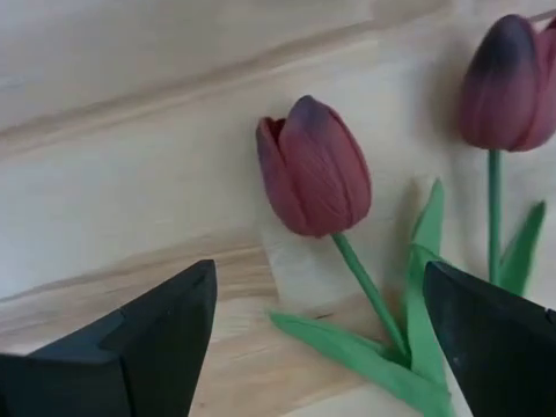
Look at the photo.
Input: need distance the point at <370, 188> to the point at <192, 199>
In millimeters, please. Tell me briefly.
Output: They're about 65 mm apart.
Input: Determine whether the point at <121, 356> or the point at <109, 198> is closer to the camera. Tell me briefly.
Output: That would be the point at <121, 356>.
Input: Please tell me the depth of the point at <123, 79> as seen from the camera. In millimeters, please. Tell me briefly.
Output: About 131 mm from the camera.
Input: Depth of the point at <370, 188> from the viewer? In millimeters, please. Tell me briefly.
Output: I'd estimate 123 mm.
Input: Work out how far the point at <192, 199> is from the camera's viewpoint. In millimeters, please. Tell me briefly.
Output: I'd estimate 141 mm.
